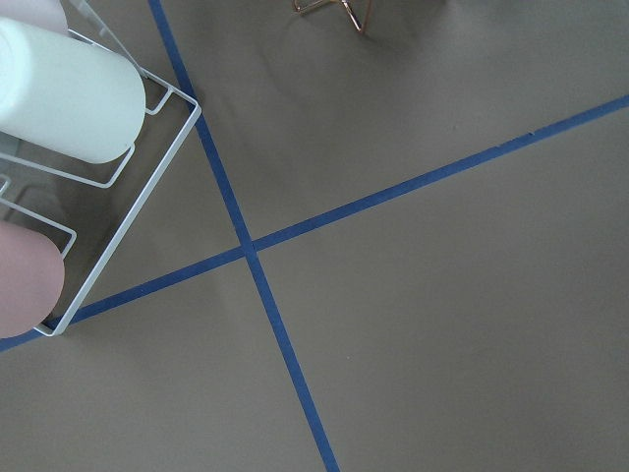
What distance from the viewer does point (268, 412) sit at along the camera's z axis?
37.6 cm

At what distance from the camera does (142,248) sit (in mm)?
385

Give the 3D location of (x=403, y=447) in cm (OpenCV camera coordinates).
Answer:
(7.3, 17.2, 37.5)

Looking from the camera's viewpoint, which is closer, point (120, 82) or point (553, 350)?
point (120, 82)

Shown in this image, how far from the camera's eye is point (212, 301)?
15.06 inches

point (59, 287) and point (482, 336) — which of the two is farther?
point (482, 336)

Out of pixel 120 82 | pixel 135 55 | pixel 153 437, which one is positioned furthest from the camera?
pixel 135 55

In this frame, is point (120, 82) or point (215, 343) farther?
point (215, 343)

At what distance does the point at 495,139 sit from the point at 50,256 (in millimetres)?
364

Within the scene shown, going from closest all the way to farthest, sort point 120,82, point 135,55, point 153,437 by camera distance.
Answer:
point 120,82 < point 153,437 < point 135,55

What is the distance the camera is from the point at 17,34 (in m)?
0.233

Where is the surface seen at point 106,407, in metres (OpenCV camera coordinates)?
(-0.170, 0.138, 0.373)

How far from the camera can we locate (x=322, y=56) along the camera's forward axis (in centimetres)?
40.2

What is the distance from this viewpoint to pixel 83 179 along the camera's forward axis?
1.174ft

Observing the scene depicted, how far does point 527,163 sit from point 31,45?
0.370 meters

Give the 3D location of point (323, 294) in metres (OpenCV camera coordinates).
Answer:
(0.007, 0.047, 0.385)

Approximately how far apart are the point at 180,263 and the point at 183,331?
0.188 ft

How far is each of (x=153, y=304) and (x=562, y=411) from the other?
35.3cm

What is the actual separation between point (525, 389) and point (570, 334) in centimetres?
6.1

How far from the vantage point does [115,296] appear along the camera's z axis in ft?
1.252

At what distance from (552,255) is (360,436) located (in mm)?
223

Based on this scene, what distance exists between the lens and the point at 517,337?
0.385 metres

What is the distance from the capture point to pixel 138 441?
1.220ft
